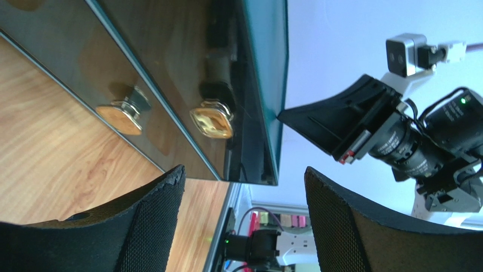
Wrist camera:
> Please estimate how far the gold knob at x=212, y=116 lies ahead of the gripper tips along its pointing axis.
Around 0.046 m.
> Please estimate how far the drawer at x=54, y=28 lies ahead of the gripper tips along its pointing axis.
Around 0.055 m.
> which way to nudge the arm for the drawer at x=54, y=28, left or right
Left.
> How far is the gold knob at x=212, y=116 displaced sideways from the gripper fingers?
Left: 0.024 m.
